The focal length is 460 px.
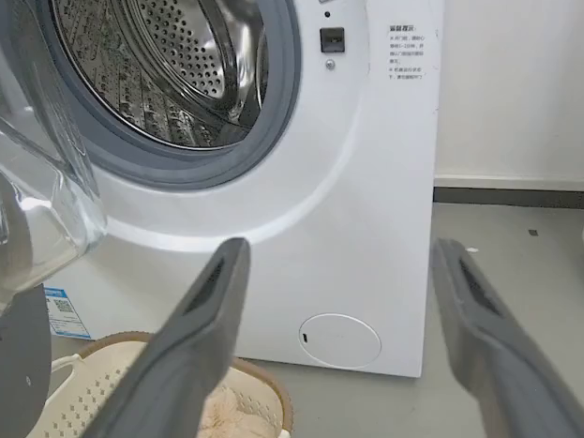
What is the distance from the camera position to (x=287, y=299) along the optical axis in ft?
1.978

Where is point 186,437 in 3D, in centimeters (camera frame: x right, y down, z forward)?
(-1.7, 3.5, 7.6)

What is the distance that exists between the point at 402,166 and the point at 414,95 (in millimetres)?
74

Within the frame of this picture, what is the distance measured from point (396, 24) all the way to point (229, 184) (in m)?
0.260

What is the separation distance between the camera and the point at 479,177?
97.5 centimetres

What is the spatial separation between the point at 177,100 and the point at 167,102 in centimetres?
2.1

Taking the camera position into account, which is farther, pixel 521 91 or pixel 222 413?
pixel 521 91

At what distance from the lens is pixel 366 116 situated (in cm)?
43.4

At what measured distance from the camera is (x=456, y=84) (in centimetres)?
88.2

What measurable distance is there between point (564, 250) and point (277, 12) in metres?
0.733

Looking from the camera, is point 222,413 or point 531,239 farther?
point 531,239

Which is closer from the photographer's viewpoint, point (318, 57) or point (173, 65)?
point (318, 57)

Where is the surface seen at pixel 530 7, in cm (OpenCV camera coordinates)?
(41.6, -37.0, 77.5)

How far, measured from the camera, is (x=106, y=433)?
6.7 cm

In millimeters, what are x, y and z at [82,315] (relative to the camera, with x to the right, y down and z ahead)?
(-325, 150, 745)

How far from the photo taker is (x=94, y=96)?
620 mm

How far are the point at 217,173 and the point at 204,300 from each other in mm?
454

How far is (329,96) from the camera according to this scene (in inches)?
17.80

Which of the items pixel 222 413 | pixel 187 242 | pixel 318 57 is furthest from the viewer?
pixel 187 242

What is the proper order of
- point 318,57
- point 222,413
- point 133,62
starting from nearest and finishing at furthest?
1. point 318,57
2. point 222,413
3. point 133,62

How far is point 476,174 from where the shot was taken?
0.974m

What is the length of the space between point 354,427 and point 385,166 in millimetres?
369

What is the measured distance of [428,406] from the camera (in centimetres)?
62.3
